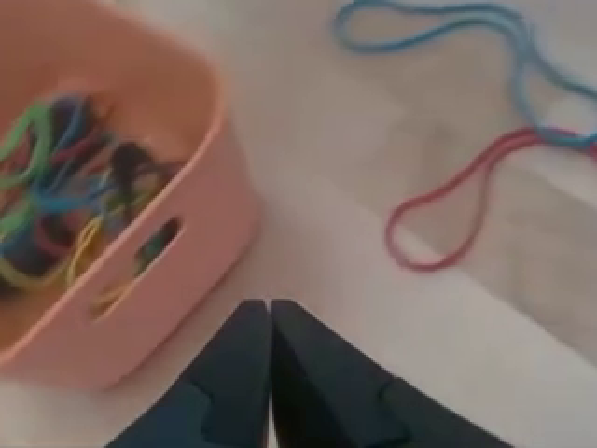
nearest to cam (pixel (25,366)|pixel (120,45)):
pixel (25,366)
depth to pixel (571,101):
10in
camera range to pixel (525,252):
9in
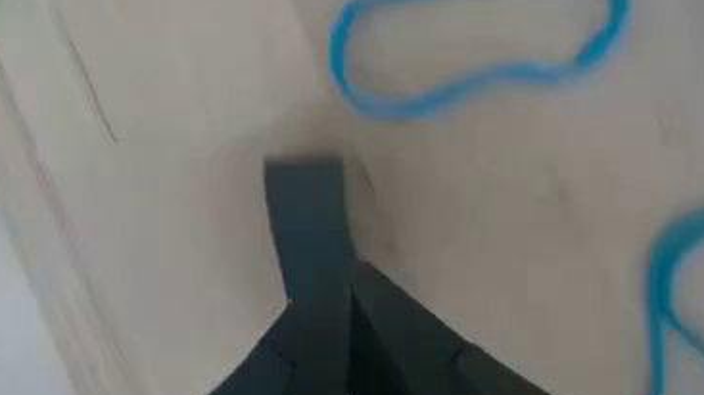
nearest to cam (pixel (430,321)|pixel (547,380)):
pixel (430,321)
depth to pixel (401,294):
3in
camera range to pixel (56,27):
7in
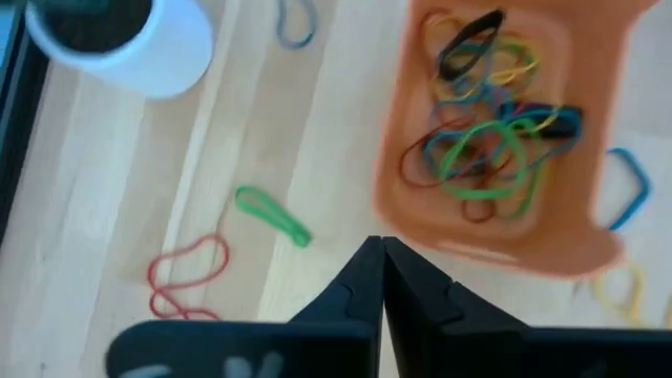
depth to pixel (137,47):
9in
camera range to pixel (518,246):
10in
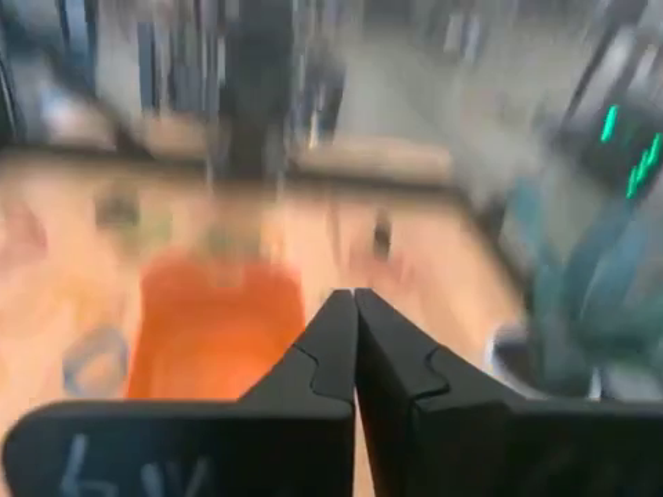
depth to pixel (347,315):
4in
camera range to pixel (181,314):
17in
